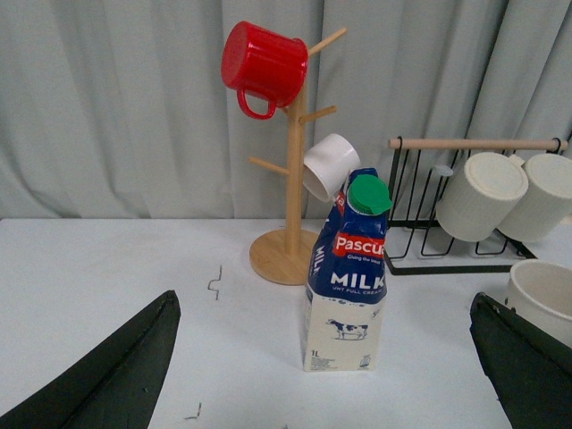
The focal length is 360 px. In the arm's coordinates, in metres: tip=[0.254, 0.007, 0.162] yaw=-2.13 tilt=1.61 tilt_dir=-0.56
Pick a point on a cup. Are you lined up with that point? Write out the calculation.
Cup: pixel (264, 63)
Going straight down, the gripper lands: below the picture
Offset right in the picture ≈ -0.030 m
Offset up in the picture ≈ 0.299 m
Picture right, in the arm's axes = (cos(yaw), sin(yaw)) = (cos(-2.13), sin(-2.13)) = (-0.531, -0.848)
Picture up, in the arm's axes = (-sin(yaw), cos(yaw)) = (0.848, -0.531)
Move = offset right × picture right + offset up × picture up = -0.030 × (-0.531, -0.848) + 0.299 × (0.848, -0.531) = (0.269, -0.133) m
Goal = tip + move = (0.254, 0.007) + (0.269, -0.133) = (0.523, -0.126) m
Length of the move = √(0.269² + (-0.133)²) = 0.300 m
Lined up (within 0.02 m)? 0.300 ≥ 0.02, so no
